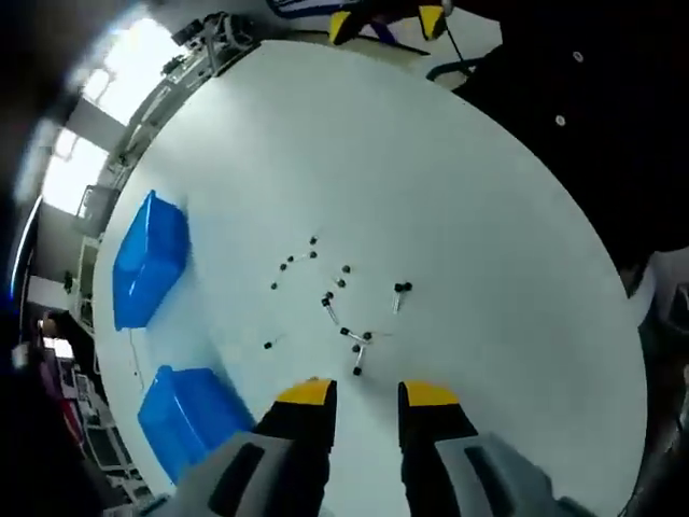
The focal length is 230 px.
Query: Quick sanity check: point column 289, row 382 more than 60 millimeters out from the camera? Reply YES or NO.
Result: YES
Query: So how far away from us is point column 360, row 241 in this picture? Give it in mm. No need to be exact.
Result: 151
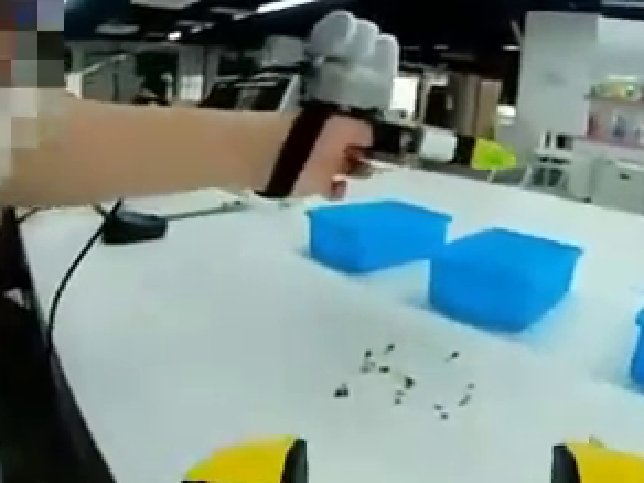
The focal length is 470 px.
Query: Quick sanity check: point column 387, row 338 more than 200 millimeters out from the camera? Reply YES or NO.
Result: YES
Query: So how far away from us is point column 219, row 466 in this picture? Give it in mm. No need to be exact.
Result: 98
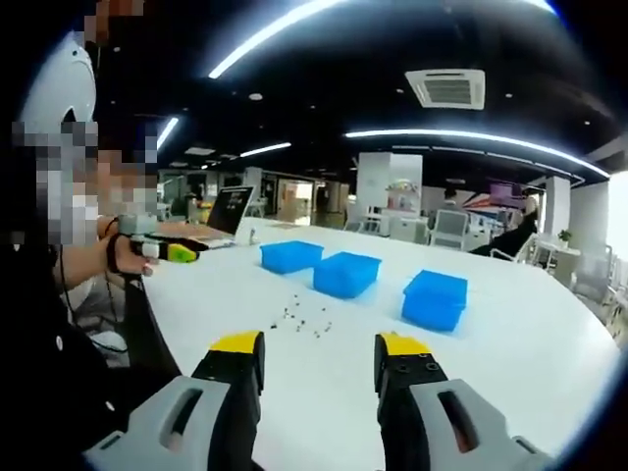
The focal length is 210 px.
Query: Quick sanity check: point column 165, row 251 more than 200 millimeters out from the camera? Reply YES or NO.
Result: YES
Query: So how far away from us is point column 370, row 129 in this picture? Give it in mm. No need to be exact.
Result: 3599
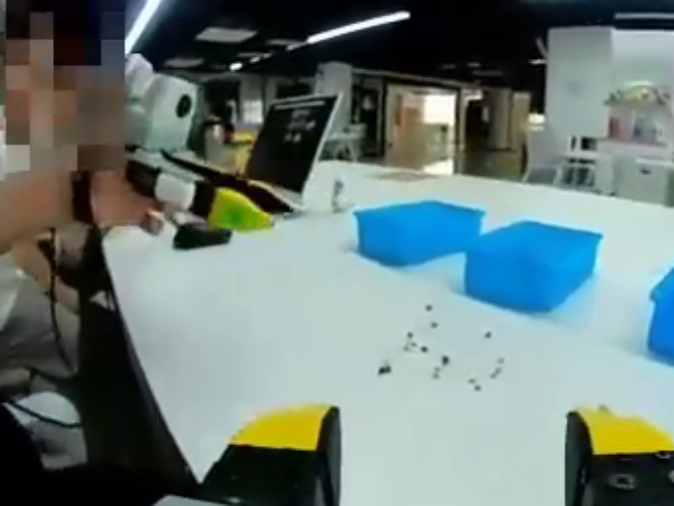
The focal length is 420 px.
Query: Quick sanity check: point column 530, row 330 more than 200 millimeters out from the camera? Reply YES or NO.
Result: YES
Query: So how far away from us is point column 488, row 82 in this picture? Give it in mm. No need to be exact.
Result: 4178
